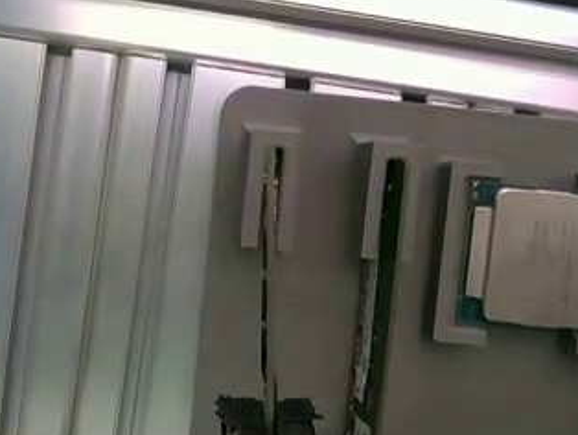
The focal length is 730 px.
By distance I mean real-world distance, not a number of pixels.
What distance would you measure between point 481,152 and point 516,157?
0.039ft

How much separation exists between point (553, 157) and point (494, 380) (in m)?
0.076

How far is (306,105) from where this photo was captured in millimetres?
235

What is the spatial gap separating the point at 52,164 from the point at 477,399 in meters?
0.161

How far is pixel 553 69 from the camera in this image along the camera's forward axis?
0.253 m

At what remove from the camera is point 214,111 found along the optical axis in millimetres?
238

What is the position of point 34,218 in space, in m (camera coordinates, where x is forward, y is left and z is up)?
(0.236, 0.085, 0.000)

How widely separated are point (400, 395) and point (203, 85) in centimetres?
12.1

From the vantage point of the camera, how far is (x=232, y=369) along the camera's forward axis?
235 millimetres

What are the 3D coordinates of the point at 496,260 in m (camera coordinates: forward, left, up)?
(0.231, -0.064, -0.013)

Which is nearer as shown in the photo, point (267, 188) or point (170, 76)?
point (267, 188)

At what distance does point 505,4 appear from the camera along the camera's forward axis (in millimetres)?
247

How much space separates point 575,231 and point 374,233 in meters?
0.065

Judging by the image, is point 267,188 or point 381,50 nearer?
point 267,188

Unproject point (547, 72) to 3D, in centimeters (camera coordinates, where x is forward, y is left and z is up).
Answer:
(25.3, -8.8, 5.0)

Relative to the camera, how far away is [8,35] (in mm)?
231

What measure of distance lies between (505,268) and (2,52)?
0.176 metres

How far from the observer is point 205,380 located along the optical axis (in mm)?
235

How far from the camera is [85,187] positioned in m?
0.237

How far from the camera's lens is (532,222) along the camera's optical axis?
0.231m
